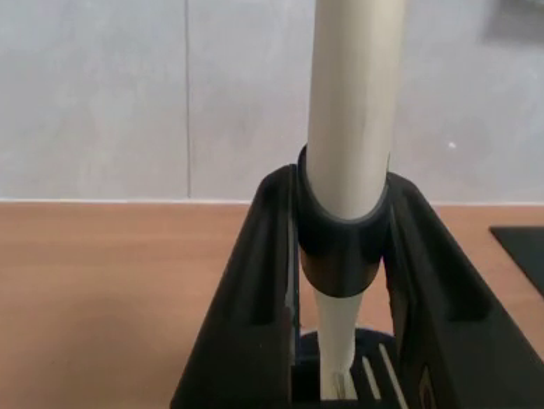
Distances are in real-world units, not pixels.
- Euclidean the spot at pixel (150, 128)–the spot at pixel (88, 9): 189 mm.
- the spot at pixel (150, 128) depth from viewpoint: 746 mm.
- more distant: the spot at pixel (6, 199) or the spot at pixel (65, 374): The spot at pixel (6, 199).
